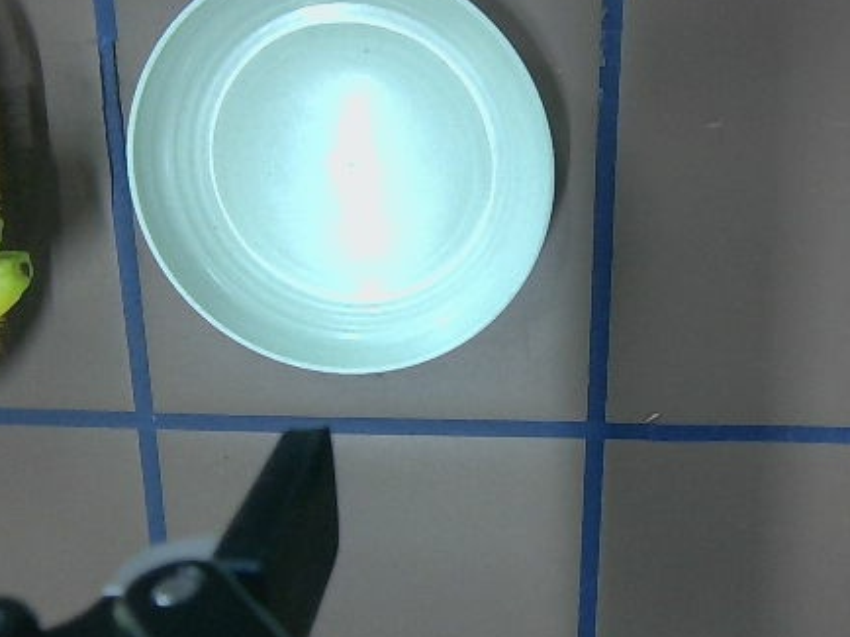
Q1. Find the left/right offset of the plate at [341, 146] relative to the tips of the gripper. No need to be exact.
A1. About 11 cm left.

Q2. Distance from the jaw tips to the plate along the approach axis? No need to be exact.
A2. Something like 29 cm.

